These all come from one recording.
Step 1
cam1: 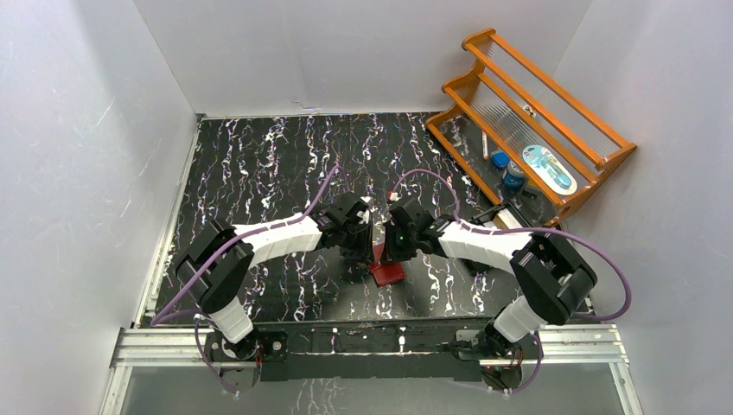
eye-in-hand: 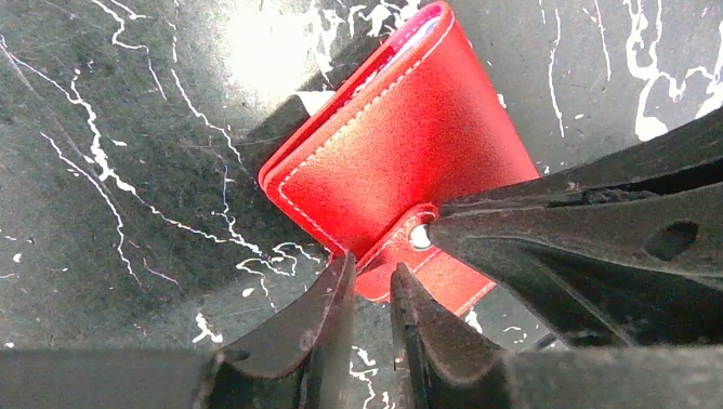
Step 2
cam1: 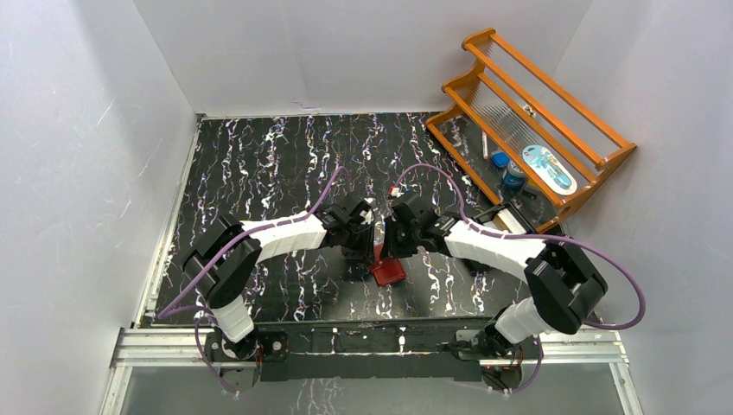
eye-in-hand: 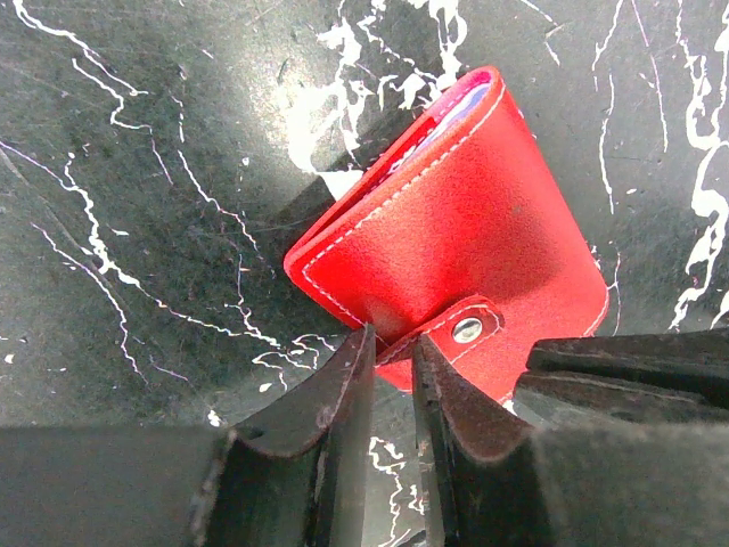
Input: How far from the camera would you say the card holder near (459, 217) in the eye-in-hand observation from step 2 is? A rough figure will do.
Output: The image puts the card holder near (459, 217) in the eye-in-hand observation from step 2 at a depth of 130 mm.
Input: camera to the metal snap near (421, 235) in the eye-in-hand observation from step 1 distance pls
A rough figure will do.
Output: The metal snap near (421, 235) in the eye-in-hand observation from step 1 appears at a camera distance of 155 mm.
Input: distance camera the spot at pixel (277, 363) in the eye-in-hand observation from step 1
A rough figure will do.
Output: Relative to the camera, the spot at pixel (277, 363) in the eye-in-hand observation from step 1 sits at a depth of 70 mm.
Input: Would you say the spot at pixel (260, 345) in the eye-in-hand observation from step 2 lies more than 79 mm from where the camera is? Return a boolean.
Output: True
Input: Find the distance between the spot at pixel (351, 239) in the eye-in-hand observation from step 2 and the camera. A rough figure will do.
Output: Looking through the camera, the spot at pixel (351, 239) in the eye-in-hand observation from step 2 is about 124 mm away.
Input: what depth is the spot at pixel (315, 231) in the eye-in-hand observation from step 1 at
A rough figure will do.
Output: Seen from the camera, the spot at pixel (315, 231) in the eye-in-hand observation from step 1 lies at a depth of 144 mm.
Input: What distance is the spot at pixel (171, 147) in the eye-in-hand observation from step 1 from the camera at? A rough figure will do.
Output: The spot at pixel (171, 147) in the eye-in-hand observation from step 1 has a depth from the camera of 130 mm.
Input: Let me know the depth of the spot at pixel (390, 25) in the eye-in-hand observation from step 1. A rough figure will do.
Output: The spot at pixel (390, 25) in the eye-in-hand observation from step 1 is at a depth of 140 mm.
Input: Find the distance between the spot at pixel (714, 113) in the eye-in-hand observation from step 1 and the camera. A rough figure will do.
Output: The range from the camera to the spot at pixel (714, 113) in the eye-in-hand observation from step 1 is 91 mm.
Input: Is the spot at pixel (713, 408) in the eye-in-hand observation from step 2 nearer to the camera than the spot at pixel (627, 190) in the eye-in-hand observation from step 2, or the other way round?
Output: Comparing the spot at pixel (627, 190) in the eye-in-hand observation from step 2 and the spot at pixel (713, 408) in the eye-in-hand observation from step 2, the smaller distance from the camera belongs to the spot at pixel (713, 408) in the eye-in-hand observation from step 2.
